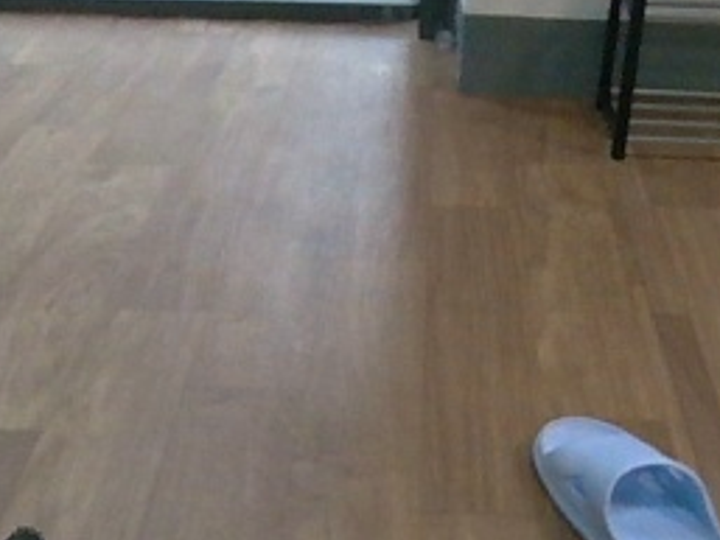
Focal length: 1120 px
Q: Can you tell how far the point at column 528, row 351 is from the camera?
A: Approximately 103.1 centimeters.
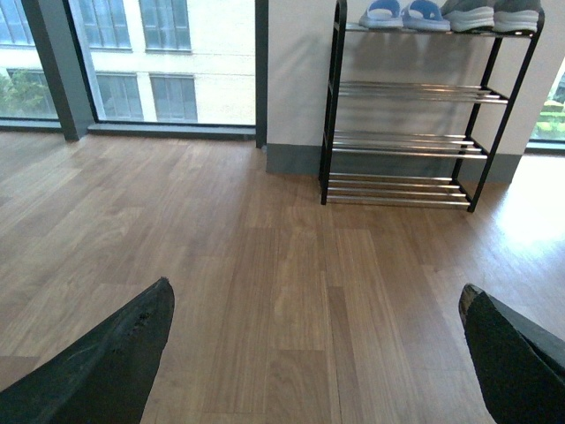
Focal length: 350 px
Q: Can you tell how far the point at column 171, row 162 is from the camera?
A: Approximately 143.5 centimeters.
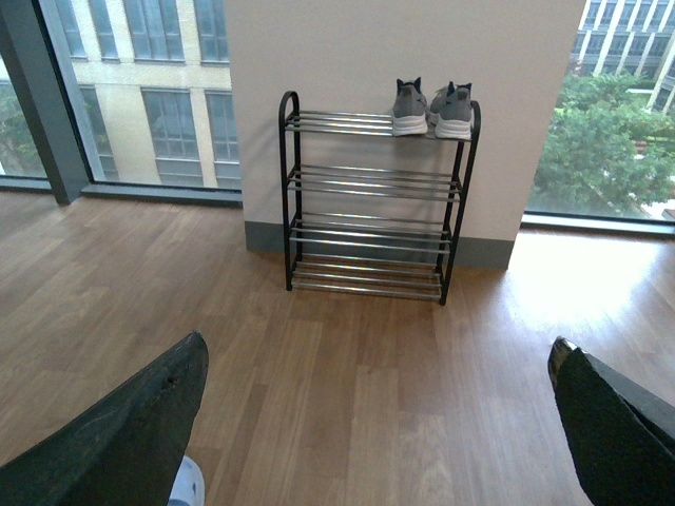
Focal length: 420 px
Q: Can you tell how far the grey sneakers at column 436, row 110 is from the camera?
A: Approximately 99.1 centimeters.
